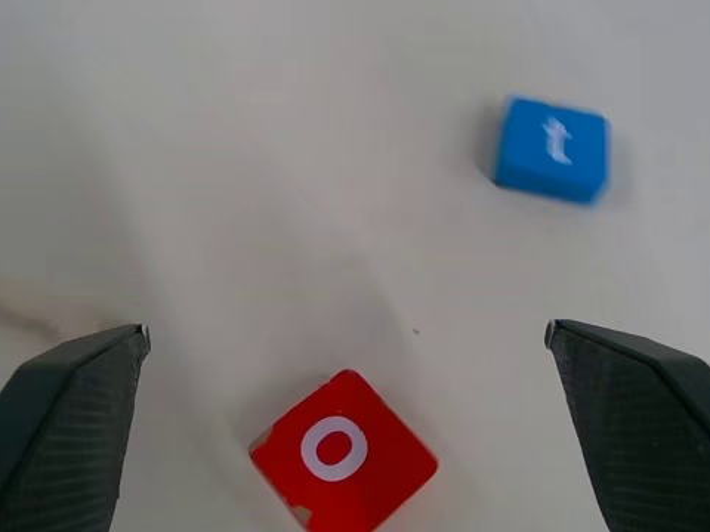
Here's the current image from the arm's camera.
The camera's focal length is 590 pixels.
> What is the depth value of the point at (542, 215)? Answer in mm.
179 millimetres.
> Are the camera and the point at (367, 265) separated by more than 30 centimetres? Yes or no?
No.
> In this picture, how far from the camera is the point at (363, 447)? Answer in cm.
13.4 centimetres.
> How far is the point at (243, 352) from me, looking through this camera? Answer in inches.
5.9 inches.
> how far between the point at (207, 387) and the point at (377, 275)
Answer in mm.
56 millimetres.
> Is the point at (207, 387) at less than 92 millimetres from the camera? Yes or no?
No.
